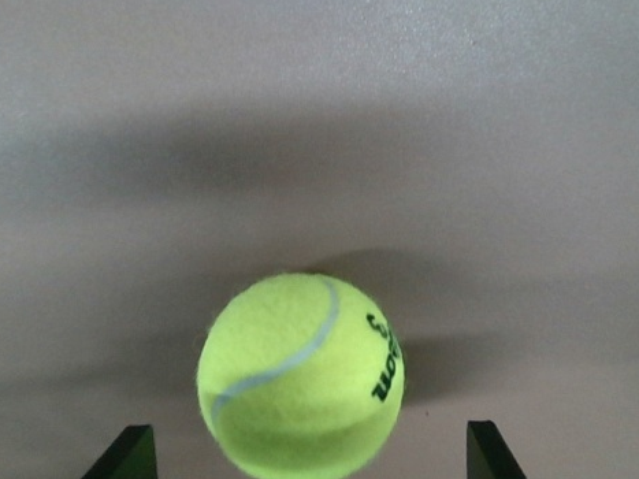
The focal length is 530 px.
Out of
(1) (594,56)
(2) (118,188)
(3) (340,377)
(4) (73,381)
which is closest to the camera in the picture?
(3) (340,377)

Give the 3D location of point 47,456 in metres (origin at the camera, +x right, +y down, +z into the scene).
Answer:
(-0.112, 0.089, 0.222)

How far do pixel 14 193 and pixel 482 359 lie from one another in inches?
7.16

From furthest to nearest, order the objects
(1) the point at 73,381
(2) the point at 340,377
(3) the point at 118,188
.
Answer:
(1) the point at 73,381
(3) the point at 118,188
(2) the point at 340,377

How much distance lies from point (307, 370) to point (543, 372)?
0.352ft

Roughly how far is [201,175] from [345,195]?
0.166ft

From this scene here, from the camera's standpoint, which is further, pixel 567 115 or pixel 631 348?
pixel 631 348

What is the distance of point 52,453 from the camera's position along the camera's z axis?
22.1cm

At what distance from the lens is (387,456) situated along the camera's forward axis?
0.213 m

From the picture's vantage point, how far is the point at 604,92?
171 mm

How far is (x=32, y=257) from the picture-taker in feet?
0.654

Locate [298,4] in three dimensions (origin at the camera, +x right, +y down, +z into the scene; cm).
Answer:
(-0.6, -7.5, 17.1)

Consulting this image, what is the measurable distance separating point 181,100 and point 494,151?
0.108 meters

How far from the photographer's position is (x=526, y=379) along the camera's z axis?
20.0 centimetres

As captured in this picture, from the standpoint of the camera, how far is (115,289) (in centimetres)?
20.1

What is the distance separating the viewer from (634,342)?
193mm

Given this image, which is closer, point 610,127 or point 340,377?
point 340,377

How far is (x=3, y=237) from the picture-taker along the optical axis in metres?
0.198

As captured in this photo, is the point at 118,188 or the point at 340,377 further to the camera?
the point at 118,188

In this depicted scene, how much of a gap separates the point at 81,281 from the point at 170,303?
0.111ft

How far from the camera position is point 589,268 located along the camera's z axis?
7.36 inches

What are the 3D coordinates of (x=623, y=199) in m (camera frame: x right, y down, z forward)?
(0.107, -0.014, 0.180)

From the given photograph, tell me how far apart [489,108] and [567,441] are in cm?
13.5
